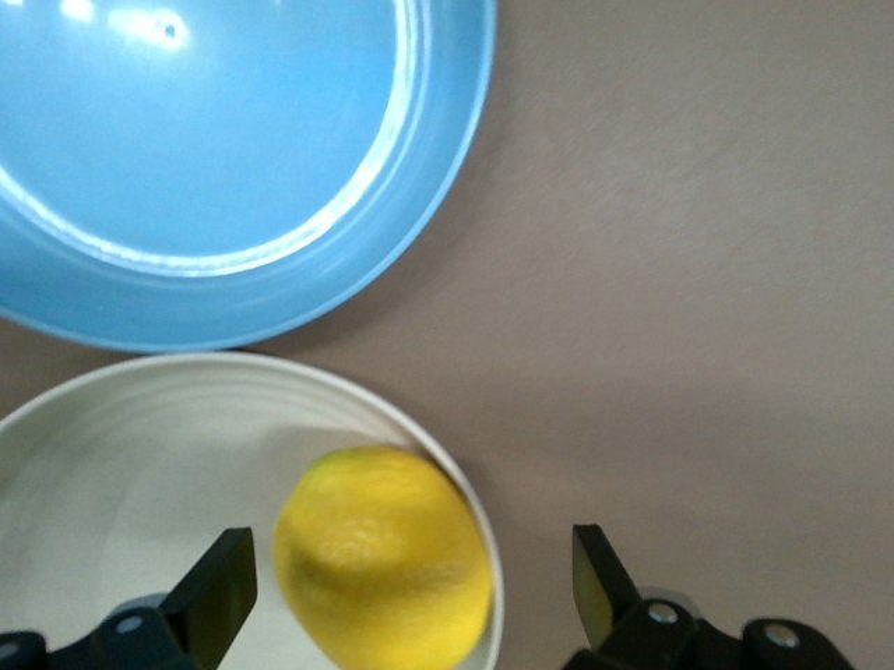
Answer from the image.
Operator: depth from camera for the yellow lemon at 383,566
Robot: About 16.9 cm.
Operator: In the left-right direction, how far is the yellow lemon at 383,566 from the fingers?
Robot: 1.0 cm left.
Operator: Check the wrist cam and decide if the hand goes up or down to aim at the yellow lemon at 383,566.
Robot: Down.
